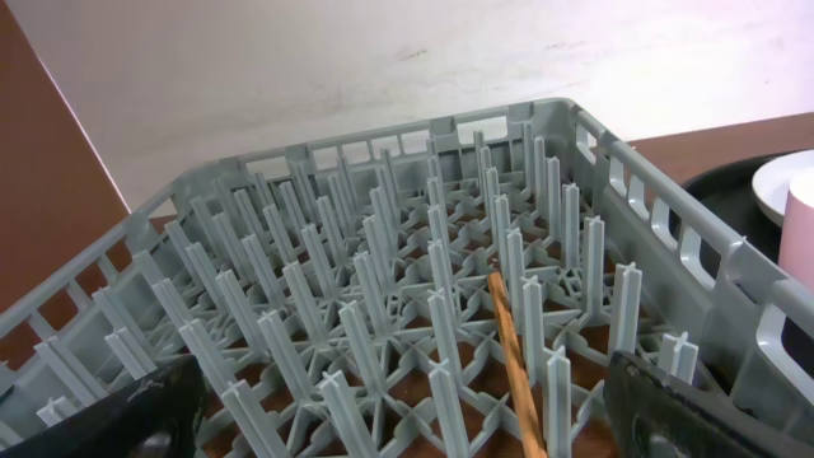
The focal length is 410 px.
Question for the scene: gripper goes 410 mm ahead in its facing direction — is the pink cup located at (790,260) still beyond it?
No.
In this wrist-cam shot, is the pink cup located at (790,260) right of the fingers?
Yes.
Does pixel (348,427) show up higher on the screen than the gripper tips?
No.
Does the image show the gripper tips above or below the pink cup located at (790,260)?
Below.
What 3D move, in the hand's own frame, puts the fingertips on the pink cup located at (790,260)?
252 mm right; 64 mm down; 163 mm forward.
